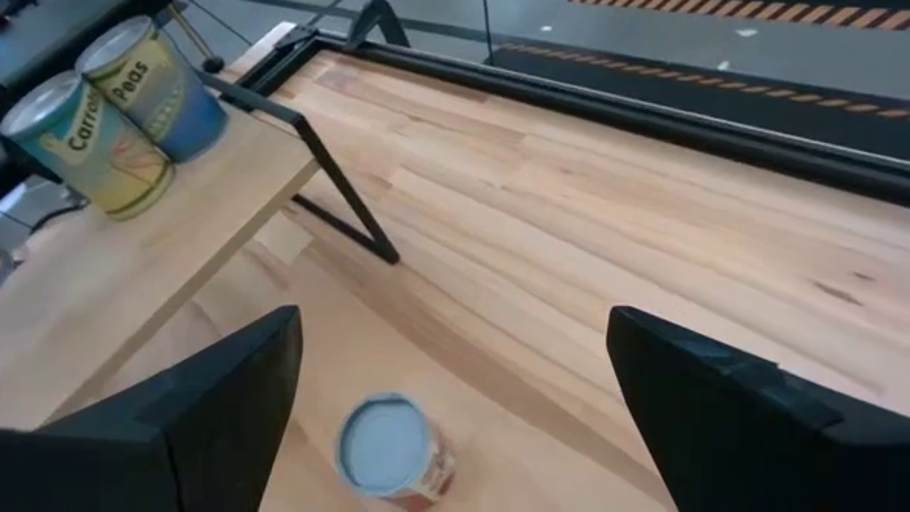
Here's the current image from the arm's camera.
(1) Tell me how to nudge the arm so it's aiming right at the blue-grey-topped can near column 394, row 455.
A: 2 cm right / 18 cm down
B: 2 cm left / 18 cm down
C: 2 cm right / 18 cm up
D: 2 cm left / 18 cm up
Solution: B: 2 cm left / 18 cm down
(2) Fingertips: closer than 20 cm to the silver-topped can near column 69, row 128?
A: Yes
B: No
Solution: B: No
(3) Is the blue-lidded can near column 131, row 63 positioned less than 60 cm from the arm's fingertips?
A: No
B: Yes
Solution: B: Yes
